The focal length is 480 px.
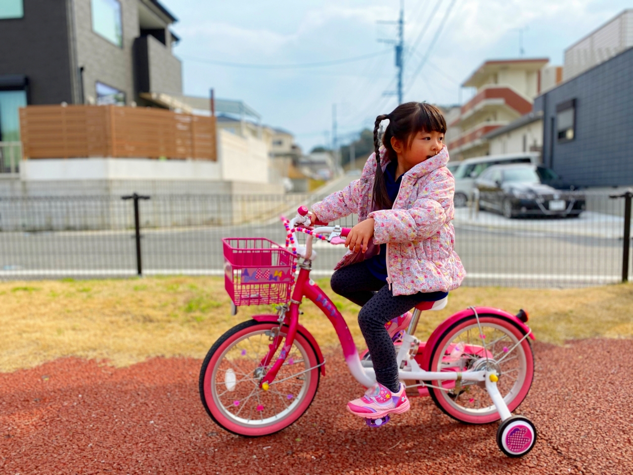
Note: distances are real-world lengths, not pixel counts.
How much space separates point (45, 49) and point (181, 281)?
14.4 metres

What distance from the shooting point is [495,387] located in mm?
2625

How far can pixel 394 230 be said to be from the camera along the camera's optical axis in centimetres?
213

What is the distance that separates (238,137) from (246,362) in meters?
19.5

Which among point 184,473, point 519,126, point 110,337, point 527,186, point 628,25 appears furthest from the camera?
point 519,126

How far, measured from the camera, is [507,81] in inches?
1508

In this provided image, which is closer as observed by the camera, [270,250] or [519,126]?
[270,250]

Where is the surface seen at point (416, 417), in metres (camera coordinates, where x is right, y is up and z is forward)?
(0.60, -1.09, 2.88)

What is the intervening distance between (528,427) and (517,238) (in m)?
8.00

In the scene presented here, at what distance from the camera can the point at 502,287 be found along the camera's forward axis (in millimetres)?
5867

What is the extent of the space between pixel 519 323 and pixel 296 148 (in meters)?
75.6

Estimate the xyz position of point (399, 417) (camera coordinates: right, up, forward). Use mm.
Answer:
(507, -1093, 2896)

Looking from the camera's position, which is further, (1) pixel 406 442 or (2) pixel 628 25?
(2) pixel 628 25

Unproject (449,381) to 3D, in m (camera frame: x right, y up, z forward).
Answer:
(0.75, -0.81, 2.68)

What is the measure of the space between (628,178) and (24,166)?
19052mm

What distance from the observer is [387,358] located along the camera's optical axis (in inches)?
95.9

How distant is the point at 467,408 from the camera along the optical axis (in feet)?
9.29

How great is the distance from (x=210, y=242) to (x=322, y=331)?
6221 mm

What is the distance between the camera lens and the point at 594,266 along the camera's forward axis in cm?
725

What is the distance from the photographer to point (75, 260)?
862 cm

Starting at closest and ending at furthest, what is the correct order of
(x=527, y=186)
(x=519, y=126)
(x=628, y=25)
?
1. (x=527, y=186)
2. (x=628, y=25)
3. (x=519, y=126)

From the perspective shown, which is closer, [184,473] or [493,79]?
[184,473]

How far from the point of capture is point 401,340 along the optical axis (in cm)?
266
